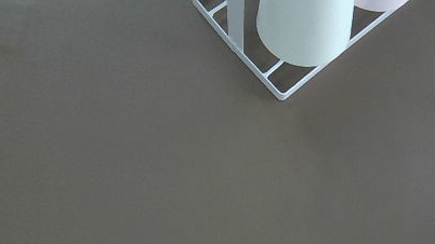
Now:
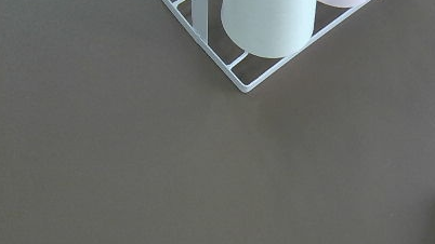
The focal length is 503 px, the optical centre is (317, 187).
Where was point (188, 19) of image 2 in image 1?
[224, 28]
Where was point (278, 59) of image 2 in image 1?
[314, 67]
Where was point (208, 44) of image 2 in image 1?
[244, 52]
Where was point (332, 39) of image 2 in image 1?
[369, 42]
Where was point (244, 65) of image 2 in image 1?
[279, 73]
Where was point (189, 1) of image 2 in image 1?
[225, 9]
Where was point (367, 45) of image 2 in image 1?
[405, 48]
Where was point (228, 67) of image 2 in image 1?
[265, 75]
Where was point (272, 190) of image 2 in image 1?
[310, 199]
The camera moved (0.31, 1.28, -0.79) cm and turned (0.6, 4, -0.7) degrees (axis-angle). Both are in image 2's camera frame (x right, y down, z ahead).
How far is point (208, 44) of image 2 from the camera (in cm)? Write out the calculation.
Same point in image 1: (244, 52)
Lens distortion: small
With the camera's turn undone = (244, 52) rotated by (-0.6, -4, 0.7) degrees = (210, 55)
Shift in y = 55 - 44 = 11 px
Pixels from centre = 55 - 187 = -132 px
Depth = (focal length · move down - pixels from centre · move ahead) / shift = (503 · 1.28 - (-132) · (-0.79)) / 11 = (643.84 - 104.28) / 11 = 539.56 / 11 = 49.1 cm
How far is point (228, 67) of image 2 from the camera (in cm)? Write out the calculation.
Same point in image 1: (265, 75)
Lens distortion: small
With the camera's turn undone = (265, 75) rotated by (-0.6, -4, 0.7) degrees = (231, 79)
Shift in y = 79 - 67 = 12 px
Pixels from centre = 79 - 187 = -108 px
Depth = (focal length · move down - pixels from centre · move ahead) / shift = (503 · 1.28 - (-108) · (-0.79)) / 12 = (643.84 - 85.32) / 12 = 558.52 / 12 = 46.5 cm
